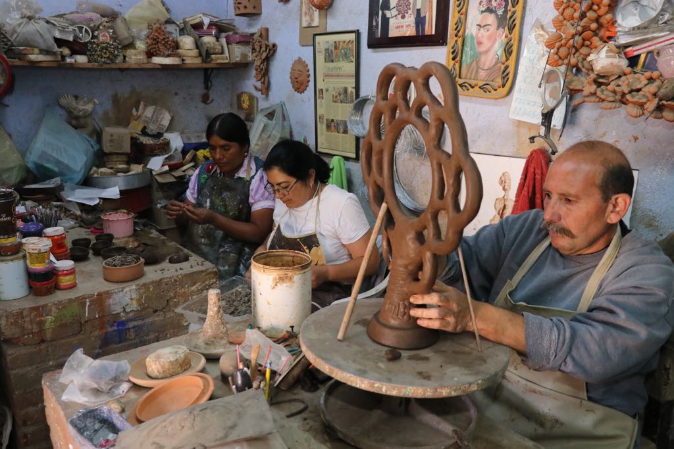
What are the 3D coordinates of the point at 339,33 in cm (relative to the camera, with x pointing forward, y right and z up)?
(413, 2, 149)

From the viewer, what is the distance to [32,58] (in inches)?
162

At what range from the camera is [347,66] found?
4.11 metres

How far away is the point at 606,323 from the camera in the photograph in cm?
156

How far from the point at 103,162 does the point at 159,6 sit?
1.55 m

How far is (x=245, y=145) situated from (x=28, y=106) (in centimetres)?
225

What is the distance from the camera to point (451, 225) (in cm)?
122

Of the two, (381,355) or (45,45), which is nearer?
(381,355)

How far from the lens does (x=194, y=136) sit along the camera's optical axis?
18.1ft

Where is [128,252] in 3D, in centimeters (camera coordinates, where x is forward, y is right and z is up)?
(341, -134, -18)

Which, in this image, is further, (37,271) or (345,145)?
(345,145)

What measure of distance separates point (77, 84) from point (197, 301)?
3.52m

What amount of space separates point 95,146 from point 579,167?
14.3ft

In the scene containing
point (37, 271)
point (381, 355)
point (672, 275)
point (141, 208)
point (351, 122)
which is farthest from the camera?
point (141, 208)

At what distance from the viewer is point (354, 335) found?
1479 mm

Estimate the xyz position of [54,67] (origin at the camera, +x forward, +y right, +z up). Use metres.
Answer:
(4.62, -2.46, 1.37)

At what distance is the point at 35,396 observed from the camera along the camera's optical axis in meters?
2.81

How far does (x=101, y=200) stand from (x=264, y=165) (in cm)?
207

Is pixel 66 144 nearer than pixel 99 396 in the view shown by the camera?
No

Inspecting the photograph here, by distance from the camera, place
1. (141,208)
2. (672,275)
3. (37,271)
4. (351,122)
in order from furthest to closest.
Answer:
(141,208) > (351,122) > (37,271) > (672,275)

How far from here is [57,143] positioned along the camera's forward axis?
14.9 feet

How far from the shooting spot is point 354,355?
53.7 inches

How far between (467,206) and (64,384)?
1.37 m
